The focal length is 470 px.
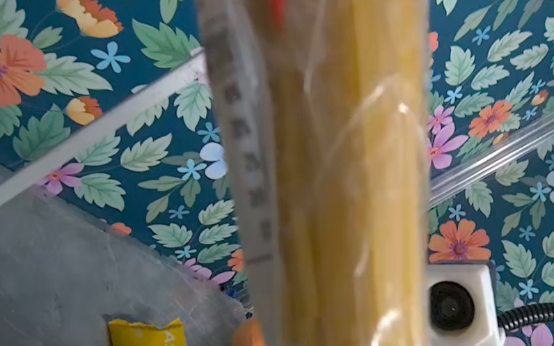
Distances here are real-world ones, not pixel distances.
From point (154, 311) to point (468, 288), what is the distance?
1.818ft

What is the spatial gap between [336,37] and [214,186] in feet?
2.253

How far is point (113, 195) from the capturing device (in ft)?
2.226

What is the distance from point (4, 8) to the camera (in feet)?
1.578

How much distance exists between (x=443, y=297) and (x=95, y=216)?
1.954 feet

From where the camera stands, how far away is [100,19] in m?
0.512

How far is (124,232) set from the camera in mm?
734

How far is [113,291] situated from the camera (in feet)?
1.991

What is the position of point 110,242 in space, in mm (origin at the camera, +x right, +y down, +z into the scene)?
(-213, 91, 664)

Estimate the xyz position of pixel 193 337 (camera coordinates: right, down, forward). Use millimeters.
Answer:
(-122, 235, 713)

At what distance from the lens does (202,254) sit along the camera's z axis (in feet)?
2.763

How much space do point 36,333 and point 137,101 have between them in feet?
1.122

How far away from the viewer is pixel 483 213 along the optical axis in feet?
2.827

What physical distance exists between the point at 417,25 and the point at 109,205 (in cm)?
68.0

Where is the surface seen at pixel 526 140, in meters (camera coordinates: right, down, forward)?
(0.492, -0.062, 0.867)

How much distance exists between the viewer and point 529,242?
796 millimetres

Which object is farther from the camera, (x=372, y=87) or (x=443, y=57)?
(x=443, y=57)

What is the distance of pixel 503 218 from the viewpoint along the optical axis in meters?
0.840

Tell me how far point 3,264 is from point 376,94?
1.688ft
